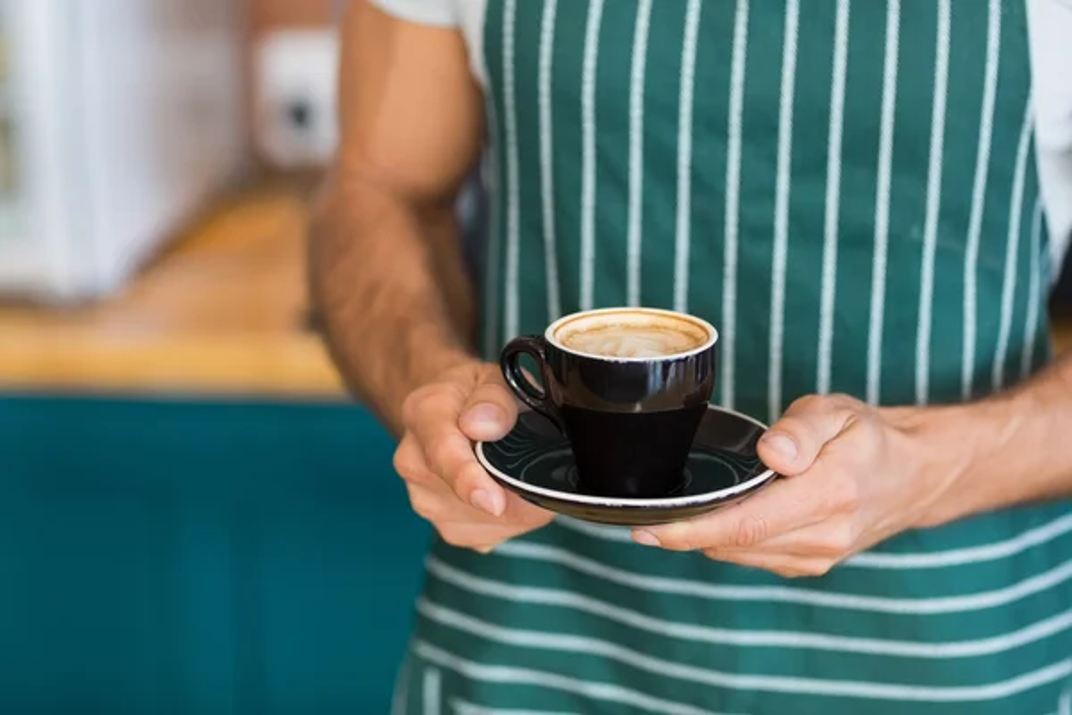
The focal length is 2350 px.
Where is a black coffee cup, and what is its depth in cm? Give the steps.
Location: (622, 394)
Opposite edges: (520, 336), (690, 445)
Span in pixels = √((690 − 520)² + (445 − 336)²) = 202 px
Actual span ≈ 10.1 cm
Depth = focal length × actual span ÷ span in pixels = 2350 × 10.1 ÷ 202 = 117.5 cm
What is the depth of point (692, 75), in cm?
133.1
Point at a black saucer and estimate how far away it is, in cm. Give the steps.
Location: (563, 492)
Opposite edges: (488, 471), (770, 471)
Span in pixels = 770 − 488 = 282 px
Actual span ≈ 14.2 cm
Depth = focal length × actual span ÷ span in pixels = 2350 × 14.2 ÷ 282 = 118.3 cm
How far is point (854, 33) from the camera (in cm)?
130.3
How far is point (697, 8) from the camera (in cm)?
133.0
